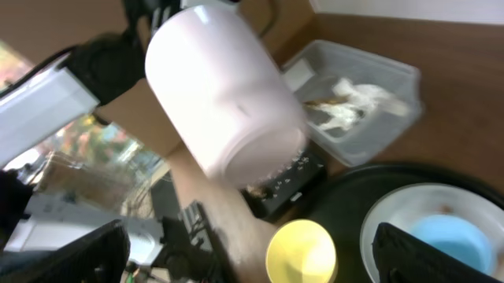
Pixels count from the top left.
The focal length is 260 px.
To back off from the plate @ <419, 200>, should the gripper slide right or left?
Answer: Left.
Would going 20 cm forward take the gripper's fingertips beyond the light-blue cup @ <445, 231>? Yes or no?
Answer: Yes.
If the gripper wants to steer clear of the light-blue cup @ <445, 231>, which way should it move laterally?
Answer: Left.
